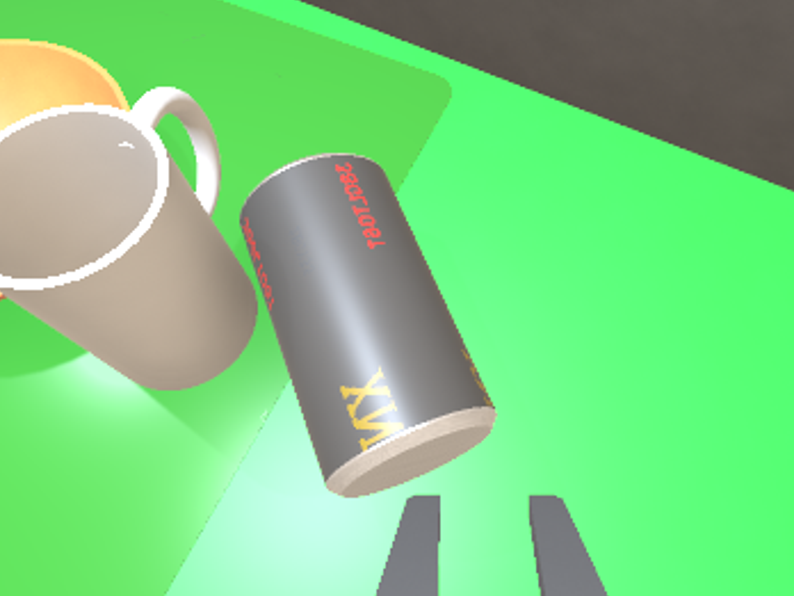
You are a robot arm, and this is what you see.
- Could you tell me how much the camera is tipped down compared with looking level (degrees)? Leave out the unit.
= 66
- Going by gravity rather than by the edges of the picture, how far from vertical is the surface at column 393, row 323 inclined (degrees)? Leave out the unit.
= 74
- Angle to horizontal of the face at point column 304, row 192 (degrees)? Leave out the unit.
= 5
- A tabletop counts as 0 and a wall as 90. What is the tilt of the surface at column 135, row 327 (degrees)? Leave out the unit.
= 90
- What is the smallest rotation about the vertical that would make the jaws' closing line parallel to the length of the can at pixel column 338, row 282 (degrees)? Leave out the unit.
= 67
